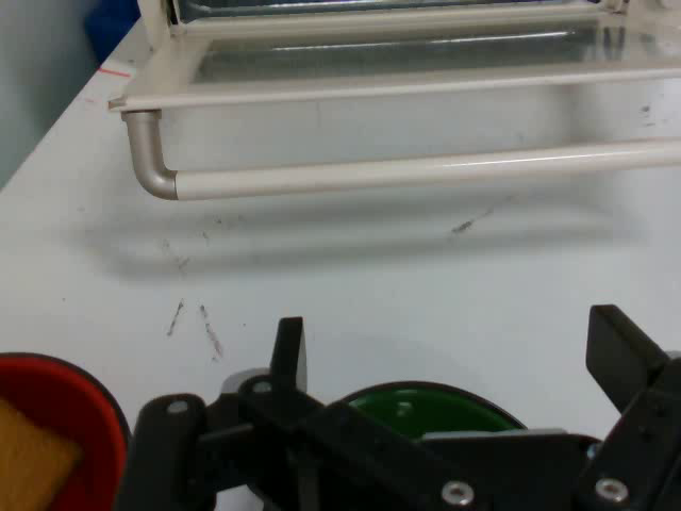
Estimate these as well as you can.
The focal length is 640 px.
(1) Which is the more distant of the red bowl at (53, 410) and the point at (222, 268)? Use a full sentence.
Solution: Of the red bowl at (53, 410) and the point at (222, 268), the more distant from the viewpoint is the point at (222, 268).
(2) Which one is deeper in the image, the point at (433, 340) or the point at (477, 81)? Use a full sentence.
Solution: Ranking the point at (477, 81) and the point at (433, 340) by depth, the farther comes out as the point at (433, 340).
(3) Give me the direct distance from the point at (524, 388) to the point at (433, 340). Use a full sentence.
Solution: The 3D distance between the point at (524, 388) and the point at (433, 340) comes to 2.5 inches.
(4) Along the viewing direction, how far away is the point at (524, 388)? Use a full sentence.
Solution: In this image, the depth of the point at (524, 388) is roughly 15.9 inches.
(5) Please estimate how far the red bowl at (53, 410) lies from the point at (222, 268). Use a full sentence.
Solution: The 3D distance between the red bowl at (53, 410) and the point at (222, 268) comes to 5.7 inches.
